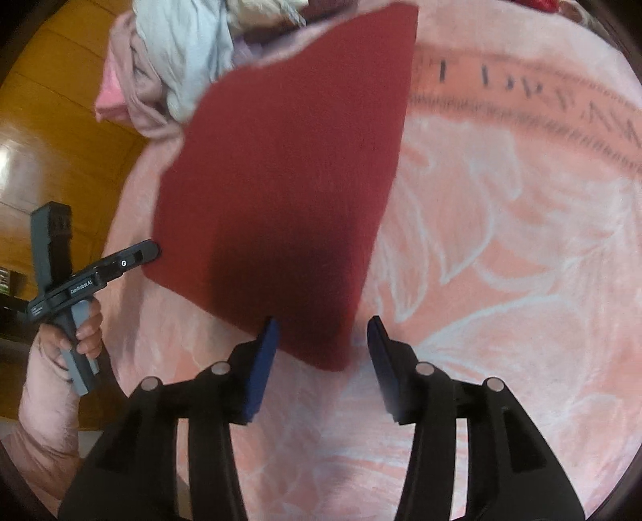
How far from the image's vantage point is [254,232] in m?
0.198

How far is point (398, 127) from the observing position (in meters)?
0.168

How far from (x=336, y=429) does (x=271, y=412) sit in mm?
56

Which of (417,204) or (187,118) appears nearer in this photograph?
(417,204)

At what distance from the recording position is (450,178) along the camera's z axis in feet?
0.485

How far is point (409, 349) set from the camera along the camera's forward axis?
0.090m

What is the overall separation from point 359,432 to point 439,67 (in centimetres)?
32.3

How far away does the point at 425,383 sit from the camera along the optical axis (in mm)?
71

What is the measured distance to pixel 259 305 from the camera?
185 mm

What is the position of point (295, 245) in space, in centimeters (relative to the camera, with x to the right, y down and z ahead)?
(-2.0, -1.3, 17.9)

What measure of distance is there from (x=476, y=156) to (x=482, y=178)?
19 millimetres

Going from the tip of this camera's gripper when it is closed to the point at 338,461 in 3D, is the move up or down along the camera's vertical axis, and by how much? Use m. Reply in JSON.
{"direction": "down", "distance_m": 0.103}

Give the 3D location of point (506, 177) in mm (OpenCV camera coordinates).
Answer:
(127, -59, 127)

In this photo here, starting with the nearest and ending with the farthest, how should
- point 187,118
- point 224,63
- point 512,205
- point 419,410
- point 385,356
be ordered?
point 419,410 < point 385,356 < point 512,205 < point 224,63 < point 187,118

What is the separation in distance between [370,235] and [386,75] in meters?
0.161

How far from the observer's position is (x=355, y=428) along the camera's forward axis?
13.4 cm

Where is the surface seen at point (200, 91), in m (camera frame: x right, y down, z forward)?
(-0.200, -0.280, 0.293)

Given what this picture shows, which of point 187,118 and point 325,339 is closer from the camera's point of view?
point 325,339

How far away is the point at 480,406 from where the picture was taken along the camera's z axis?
0.201 ft

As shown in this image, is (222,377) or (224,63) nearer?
(222,377)

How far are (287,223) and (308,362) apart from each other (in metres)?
0.104

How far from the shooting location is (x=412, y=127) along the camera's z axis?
169 millimetres

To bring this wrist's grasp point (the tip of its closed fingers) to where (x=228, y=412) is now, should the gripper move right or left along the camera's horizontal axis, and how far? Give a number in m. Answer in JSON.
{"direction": "left", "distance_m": 0.031}

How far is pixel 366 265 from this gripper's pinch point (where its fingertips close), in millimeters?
56

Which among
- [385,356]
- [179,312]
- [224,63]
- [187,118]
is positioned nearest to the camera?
[385,356]

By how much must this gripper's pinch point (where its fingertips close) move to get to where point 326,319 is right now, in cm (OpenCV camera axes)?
(0.1, 0.1, 3.1)

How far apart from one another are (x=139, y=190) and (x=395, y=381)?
2.079ft
